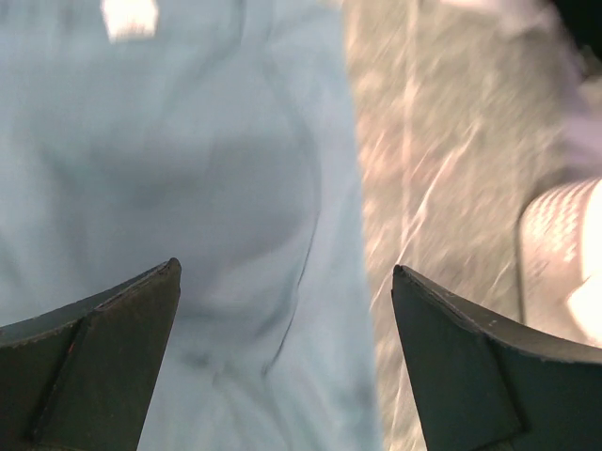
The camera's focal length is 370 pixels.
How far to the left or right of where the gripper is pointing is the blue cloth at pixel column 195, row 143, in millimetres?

63 millimetres left to line up with the blue cloth at pixel column 195, row 143.

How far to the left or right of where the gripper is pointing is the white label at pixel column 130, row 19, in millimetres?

95 millimetres left to line up with the white label at pixel column 130, row 19.

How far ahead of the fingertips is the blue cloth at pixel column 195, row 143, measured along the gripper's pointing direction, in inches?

4.3 inches more.

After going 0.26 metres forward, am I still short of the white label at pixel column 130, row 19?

No

